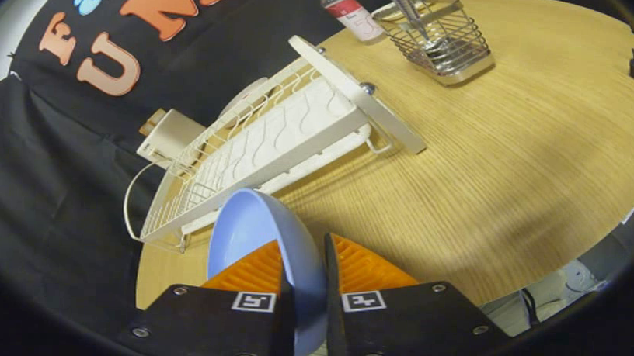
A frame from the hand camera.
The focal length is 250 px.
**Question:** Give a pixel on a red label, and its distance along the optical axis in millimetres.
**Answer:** [346, 8], 358 mm

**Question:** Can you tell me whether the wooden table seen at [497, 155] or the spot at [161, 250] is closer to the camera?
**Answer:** the wooden table seen at [497, 155]

